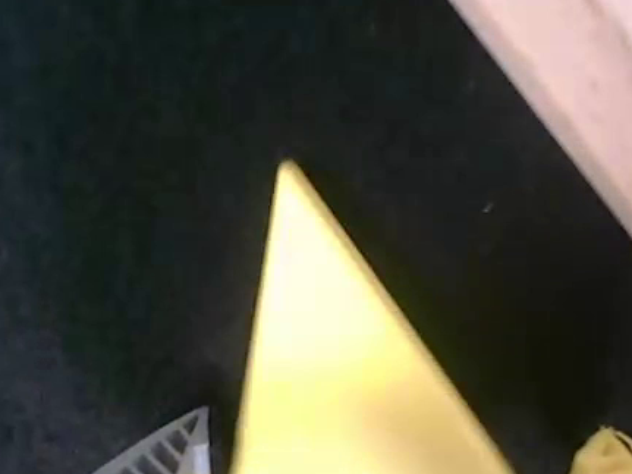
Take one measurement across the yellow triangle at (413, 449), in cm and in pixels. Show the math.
Actual size ≈ 4.3 cm
Endpoints: (239, 420), (510, 466)
Size in pixels = sqrt((510 - 239)^2 + (466 - 420)^2) = 275 px
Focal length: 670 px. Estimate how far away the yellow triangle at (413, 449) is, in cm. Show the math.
Depth = focal length * actual size / size in pixels = 670 * 4.3 / 275 = 10.5 cm
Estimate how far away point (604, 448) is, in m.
0.11
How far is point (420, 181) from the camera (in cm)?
9.8
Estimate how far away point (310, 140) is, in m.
0.10
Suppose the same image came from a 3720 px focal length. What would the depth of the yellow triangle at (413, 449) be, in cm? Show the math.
Depth = focal length * actual size / size in pixels = 3720 * 4.3 / 275 = 58.2 cm
